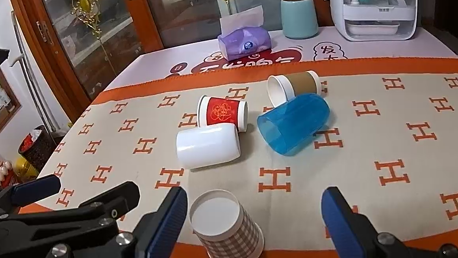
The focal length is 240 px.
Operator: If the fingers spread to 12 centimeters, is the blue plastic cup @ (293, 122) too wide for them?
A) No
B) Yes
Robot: A
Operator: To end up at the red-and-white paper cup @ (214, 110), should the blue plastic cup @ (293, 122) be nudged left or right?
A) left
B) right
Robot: A
